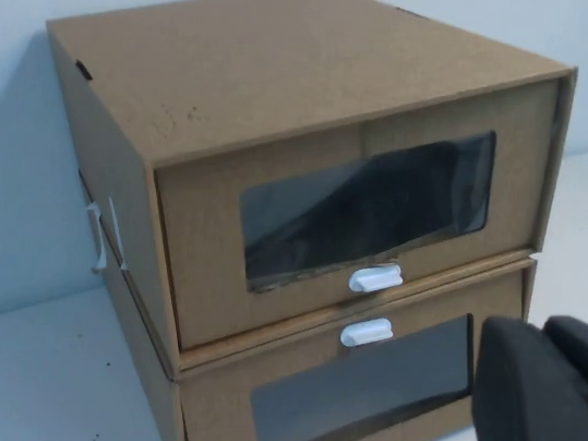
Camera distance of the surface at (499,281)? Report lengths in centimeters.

Approximately 48.2 cm

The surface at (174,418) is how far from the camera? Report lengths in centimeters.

Approximately 41.1 cm

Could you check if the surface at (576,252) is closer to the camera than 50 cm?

No

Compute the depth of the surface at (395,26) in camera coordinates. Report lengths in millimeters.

Approximately 525 mm

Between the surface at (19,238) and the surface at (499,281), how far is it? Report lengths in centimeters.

Approximately 46.4 cm

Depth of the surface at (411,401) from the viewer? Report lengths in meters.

Approximately 0.498 m

